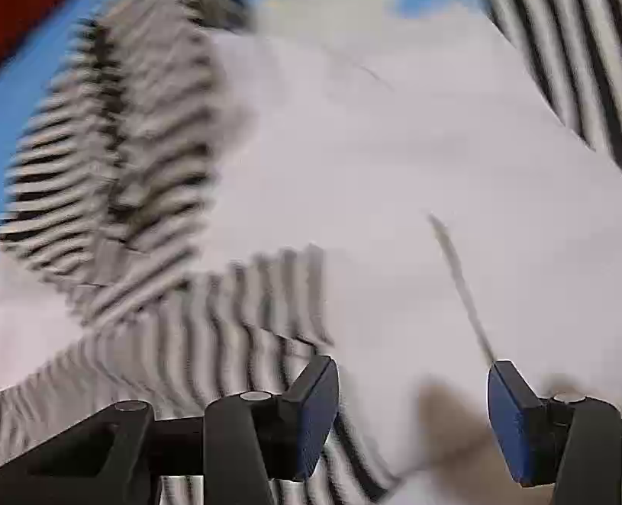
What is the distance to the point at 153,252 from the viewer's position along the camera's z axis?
0.332 m

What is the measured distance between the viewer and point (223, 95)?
330mm

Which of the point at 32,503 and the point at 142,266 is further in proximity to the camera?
the point at 142,266

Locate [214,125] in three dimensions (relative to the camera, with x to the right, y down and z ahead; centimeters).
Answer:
(-5.8, -7.3, 32.8)

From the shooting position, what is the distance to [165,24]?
0.351 meters

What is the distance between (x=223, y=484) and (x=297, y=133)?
25.6 cm

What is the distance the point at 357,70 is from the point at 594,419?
0.850ft

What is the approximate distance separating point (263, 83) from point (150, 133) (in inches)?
3.00

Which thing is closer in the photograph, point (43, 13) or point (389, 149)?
point (389, 149)

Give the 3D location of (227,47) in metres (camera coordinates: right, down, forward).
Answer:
(-0.055, -0.124, 0.334)

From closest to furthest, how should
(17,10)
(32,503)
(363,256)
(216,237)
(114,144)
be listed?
(32,503) → (363,256) → (216,237) → (114,144) → (17,10)

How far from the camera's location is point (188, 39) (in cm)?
33.2

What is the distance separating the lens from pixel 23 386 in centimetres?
37.3

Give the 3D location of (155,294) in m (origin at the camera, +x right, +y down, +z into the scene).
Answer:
(-0.091, 0.024, 0.323)

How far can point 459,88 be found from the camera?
270mm

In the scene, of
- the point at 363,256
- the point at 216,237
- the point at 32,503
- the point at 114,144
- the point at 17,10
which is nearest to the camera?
the point at 32,503

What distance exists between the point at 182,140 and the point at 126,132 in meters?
0.062

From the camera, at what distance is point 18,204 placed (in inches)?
16.52

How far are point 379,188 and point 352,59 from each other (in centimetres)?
9.2

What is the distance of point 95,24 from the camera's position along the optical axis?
1.361ft

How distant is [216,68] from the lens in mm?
332

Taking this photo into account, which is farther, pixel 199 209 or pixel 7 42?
pixel 7 42

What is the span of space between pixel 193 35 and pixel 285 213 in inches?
5.29
